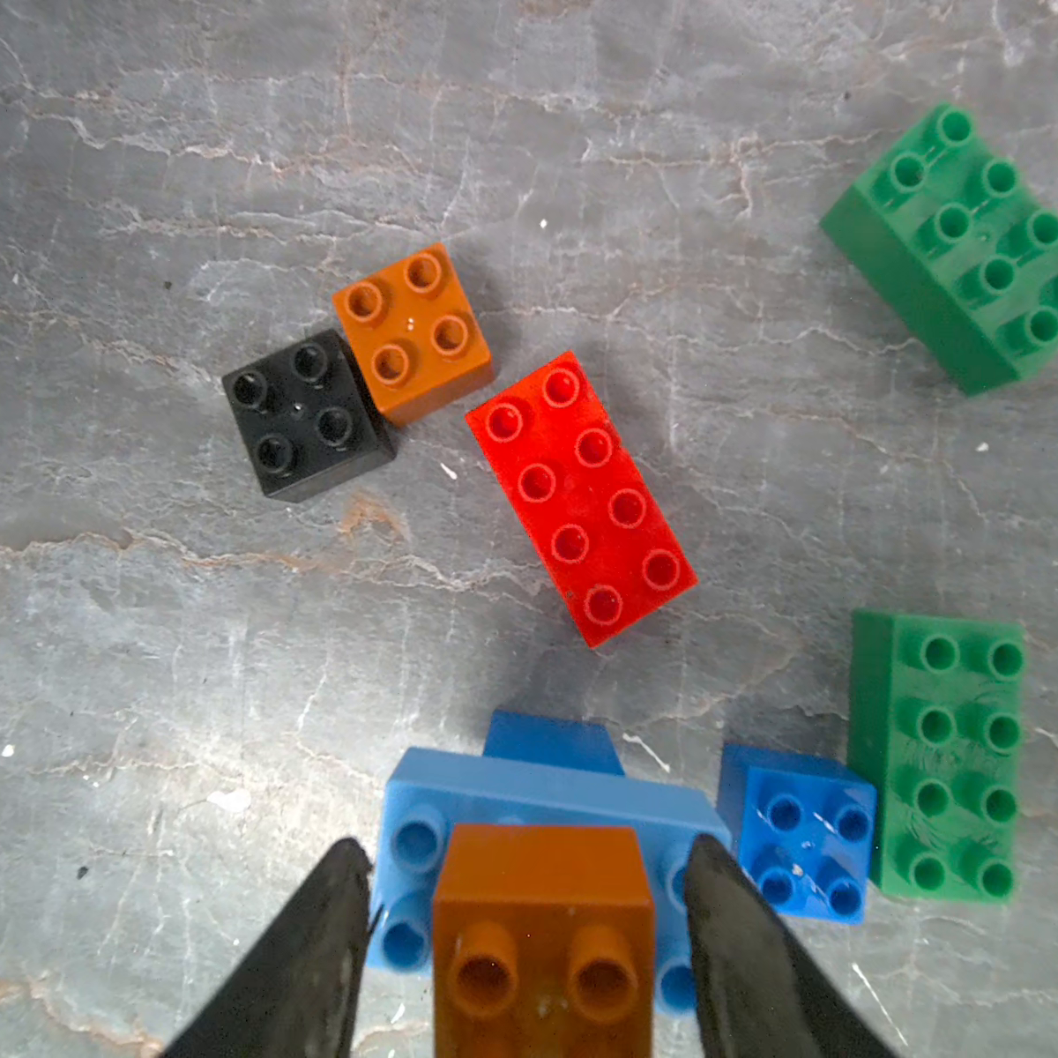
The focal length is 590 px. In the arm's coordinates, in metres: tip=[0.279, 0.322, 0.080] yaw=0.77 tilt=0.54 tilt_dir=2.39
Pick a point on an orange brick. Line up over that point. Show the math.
Orange brick: pixel (540, 901)
Going straight down, the gripper lands at: (530, 864)
Error right in the image ≈ 0.001 m
Error up in the image ≈ 0.004 m
Image right, in the arm's axes = (cos(yaw), sin(yaw)) = (cos(0.77), sin(0.77)) = (0.718, 0.696)
Image up, in the arm's axes = (-sin(yaw), cos(yaw)) = (-0.696, 0.718)
Move = error right × image right + error up × image up = 0.001 × (0.718, 0.696) + 0.004 × (-0.696, 0.718) = (-0.002, 0.004) m
New position = tip + move = (0.279, 0.322) + (-0.002, 0.004) = (0.277, 0.326) m
Length of the move = √((-0.002)² + 0.004²) = 0.004 m
Lined up already (within 0.02 m)? 0.004 < 0.02, so yes
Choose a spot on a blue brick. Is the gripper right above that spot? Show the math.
Blue brick: pixel (793, 802)
Going straight down, the gripper lands at: (530, 864)
Error right in the image ≈ 0.061 m
Error up in the image ≈ -0.006 m (as if seen from straight overhead; perspective puts the point's pixel above the landing spot)
Image right, in the arm's axes = (cos(yaw), sin(yaw)) = (cos(0.77), sin(0.77)) = (0.718, 0.696)
Image up, in the arm's axes = (-sin(yaw), cos(yaw)) = (-0.696, 0.718)
Move = error right × image right + error up × image up = 0.061 × (0.718, 0.696) + (-0.006) × (-0.696, 0.718) = (0.048, 0.038) m
New position = tip + move = (0.279, 0.322) + (0.048, 0.038) = (0.327, 0.360) m
Length of the move = √(0.048² + 0.038²) = 0.061 m
Lined up (within 0.02 m)? 0.061 ≥ 0.02, so no
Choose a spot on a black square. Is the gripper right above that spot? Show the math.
Black square: pixel (311, 428)
Going straight down, the gripper lands at: (530, 864)
Error right in the image ≈ -0.058 m
Error up in the image ≈ 0.078 m
Image right, in the arm's axes = (cos(yaw), sin(yaw)) = (cos(0.77), sin(0.77)) = (0.718, 0.696)
Image up, in the arm's axes = (-sin(yaw), cos(yaw)) = (-0.696, 0.718)
Move = error right × image right + error up × image up = -0.058 × (0.718, 0.696) + 0.078 × (-0.696, 0.718) = (-0.096, 0.016) m
New position = tip + move = (0.279, 0.322) + (-0.096, 0.016) = (0.183, 0.338) m
Length of the move = √((-0.096)² + 0.016²) = 0.097 m
Lined up (within 0.02 m)? 0.097 ≥ 0.02, so no
